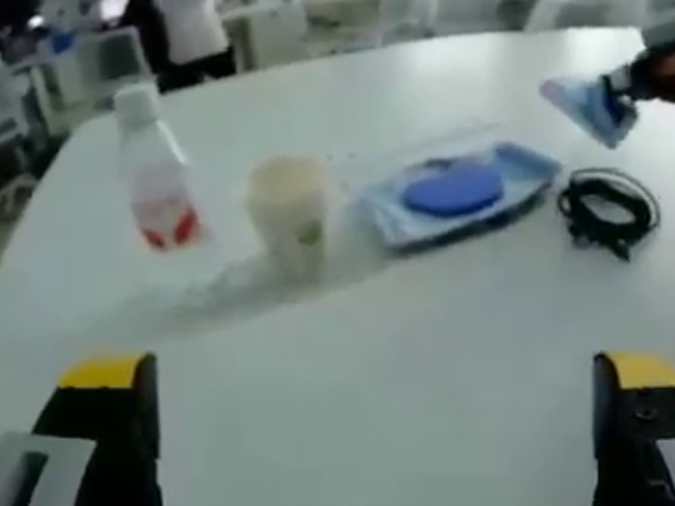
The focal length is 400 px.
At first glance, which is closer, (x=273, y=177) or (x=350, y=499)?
(x=350, y=499)

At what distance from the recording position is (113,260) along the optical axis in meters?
0.380

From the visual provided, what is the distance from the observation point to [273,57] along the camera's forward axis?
2.771 metres

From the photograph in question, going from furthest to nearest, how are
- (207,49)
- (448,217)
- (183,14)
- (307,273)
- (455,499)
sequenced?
(207,49) > (183,14) > (448,217) > (307,273) > (455,499)

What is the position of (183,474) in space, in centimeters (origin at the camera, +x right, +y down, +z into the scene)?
(-9.6, 13.9, 20.6)

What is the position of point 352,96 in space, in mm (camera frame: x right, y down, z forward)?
(25, -278, 676)

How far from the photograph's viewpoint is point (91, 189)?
0.522m

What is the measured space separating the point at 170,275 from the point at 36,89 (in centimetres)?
337.4

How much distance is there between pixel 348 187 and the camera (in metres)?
0.436

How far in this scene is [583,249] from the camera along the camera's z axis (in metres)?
0.306

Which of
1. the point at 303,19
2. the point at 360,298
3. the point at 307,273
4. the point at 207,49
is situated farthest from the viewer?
the point at 303,19

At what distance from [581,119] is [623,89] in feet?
0.198

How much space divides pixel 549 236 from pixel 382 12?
96.25 inches

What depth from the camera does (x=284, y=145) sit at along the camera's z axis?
0.542 meters

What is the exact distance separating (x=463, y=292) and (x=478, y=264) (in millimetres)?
35

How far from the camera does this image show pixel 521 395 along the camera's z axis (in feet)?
0.722

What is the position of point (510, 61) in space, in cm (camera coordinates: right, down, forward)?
(40.6, -44.3, 79.8)

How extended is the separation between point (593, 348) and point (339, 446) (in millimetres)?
180

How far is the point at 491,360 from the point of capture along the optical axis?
245 millimetres

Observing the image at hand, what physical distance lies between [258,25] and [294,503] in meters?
3.056

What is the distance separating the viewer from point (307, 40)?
9.202 ft

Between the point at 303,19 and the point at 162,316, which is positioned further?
the point at 303,19
